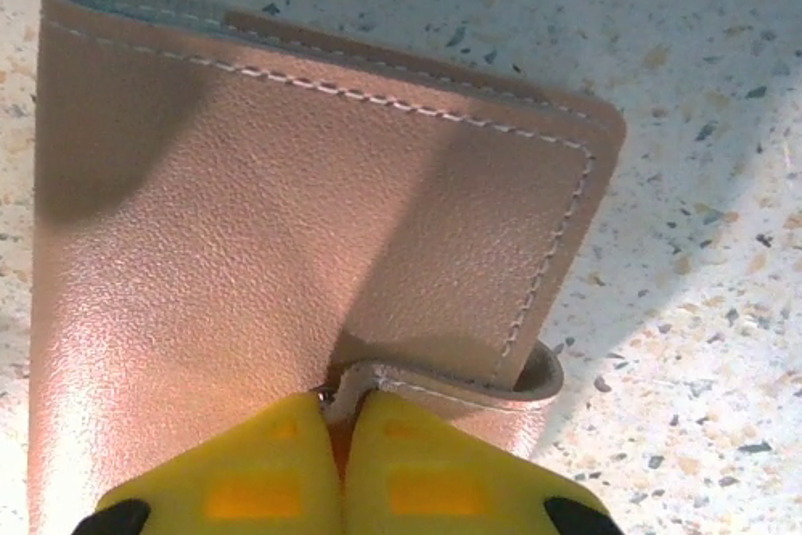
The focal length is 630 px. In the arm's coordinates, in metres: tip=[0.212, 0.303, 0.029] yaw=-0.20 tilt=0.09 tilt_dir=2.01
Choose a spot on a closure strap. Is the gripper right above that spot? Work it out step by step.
Closure strap: pixel (462, 384)
Going straight down, the gripper lands at: (349, 351)
Gap right in the image ≈ 0.017 m
Gap up in the image ≈ 0.007 m (as if seen from straight overhead; perspective puts the point's pixel below the landing spot)
Image right, in the arm's axes = (cos(yaw), sin(yaw)) = (cos(-0.20), sin(-0.20)) = (0.980, -0.199)
Image up, in the arm's axes = (-sin(yaw), cos(yaw)) = (0.199, 0.980)
Move = gap right · image right + gap up · image up = 0.017 · (0.980, -0.199) + 0.007 · (0.199, 0.980) = (0.018, 0.003) m
Goal = tip + move = (0.212, 0.303) + (0.018, 0.003) = (0.230, 0.306) m
Distance to move = √(0.018² + 0.003²) = 0.018 m
Lined up (within 0.02 m)? 0.018 < 0.02, so yes
